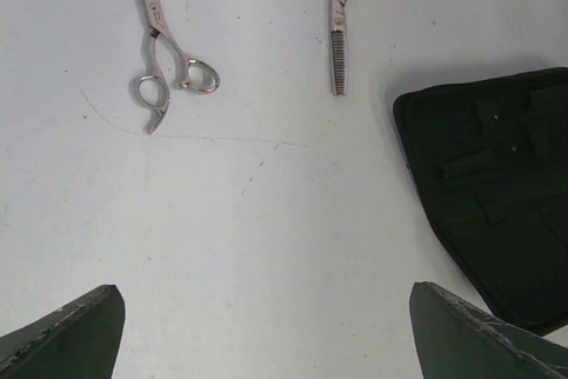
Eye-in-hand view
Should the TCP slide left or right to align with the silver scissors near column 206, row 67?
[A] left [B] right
[A]

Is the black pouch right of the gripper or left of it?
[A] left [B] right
[B]

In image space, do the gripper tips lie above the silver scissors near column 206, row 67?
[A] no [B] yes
[A]

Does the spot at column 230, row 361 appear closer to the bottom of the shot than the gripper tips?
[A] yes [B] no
[A]

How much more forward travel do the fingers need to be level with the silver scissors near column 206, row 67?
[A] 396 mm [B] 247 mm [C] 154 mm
[B]

